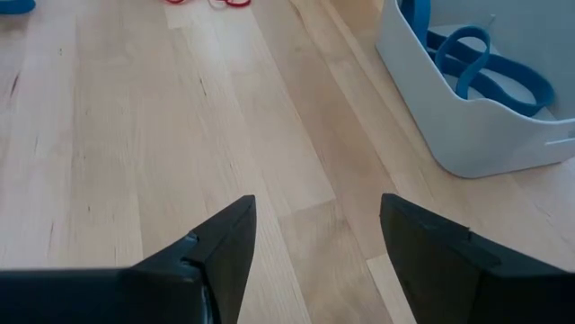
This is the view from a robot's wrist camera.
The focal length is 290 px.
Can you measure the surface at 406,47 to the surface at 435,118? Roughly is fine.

The distance from the surface at 406,47 to the surface at 435,118 is 0.07 m.

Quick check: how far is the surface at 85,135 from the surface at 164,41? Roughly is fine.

The Euclidean distance from the surface at 85,135 to the surface at 164,41 measures 0.13 m.

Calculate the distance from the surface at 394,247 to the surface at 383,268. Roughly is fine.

Taking depth into account, the surface at 394,247 and the surface at 383,268 are 0.11 m apart.

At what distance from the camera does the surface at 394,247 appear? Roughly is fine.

From the look of it, the surface at 394,247 is 0.09 m from the camera.

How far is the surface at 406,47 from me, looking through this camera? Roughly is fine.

The image puts the surface at 406,47 at a depth of 0.24 m.

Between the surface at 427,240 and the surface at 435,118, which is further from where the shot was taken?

Ranking the surface at 435,118 and the surface at 427,240 by depth, the farther comes out as the surface at 435,118.

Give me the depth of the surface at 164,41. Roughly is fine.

The image puts the surface at 164,41 at a depth of 0.30 m.

